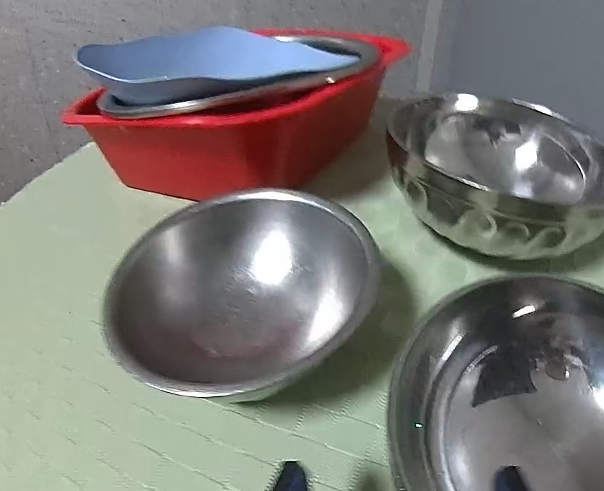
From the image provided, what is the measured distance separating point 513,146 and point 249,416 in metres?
0.259

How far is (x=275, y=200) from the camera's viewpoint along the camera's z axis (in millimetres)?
235

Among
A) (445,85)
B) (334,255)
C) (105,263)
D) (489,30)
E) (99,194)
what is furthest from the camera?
(445,85)

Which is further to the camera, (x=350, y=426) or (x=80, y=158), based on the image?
(x=80, y=158)

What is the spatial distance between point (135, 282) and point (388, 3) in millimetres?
1141

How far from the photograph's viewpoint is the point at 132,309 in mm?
200

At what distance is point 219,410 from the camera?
18.5cm

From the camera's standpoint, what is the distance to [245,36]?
1.297 ft

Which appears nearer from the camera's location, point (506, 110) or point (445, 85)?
point (506, 110)

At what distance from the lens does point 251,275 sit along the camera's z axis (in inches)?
9.15

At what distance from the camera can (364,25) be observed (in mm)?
1097

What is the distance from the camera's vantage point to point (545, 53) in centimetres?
82.6

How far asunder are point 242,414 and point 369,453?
0.059m

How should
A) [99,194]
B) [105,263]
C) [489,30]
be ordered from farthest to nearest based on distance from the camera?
[489,30] → [99,194] → [105,263]

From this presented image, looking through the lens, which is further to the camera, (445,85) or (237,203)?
(445,85)

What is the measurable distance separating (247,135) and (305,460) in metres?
0.189

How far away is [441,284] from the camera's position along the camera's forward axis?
8.94 inches

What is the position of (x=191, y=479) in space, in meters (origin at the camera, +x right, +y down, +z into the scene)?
(-0.051, 0.094, 0.161)

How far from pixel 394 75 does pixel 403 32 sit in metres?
0.138

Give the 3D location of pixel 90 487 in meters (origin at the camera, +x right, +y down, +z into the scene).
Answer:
(-0.104, 0.100, 0.162)

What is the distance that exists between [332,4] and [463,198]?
103.3 centimetres

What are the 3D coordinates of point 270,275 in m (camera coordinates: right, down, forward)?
(-0.016, 0.016, 0.230)

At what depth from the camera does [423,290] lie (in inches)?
8.88
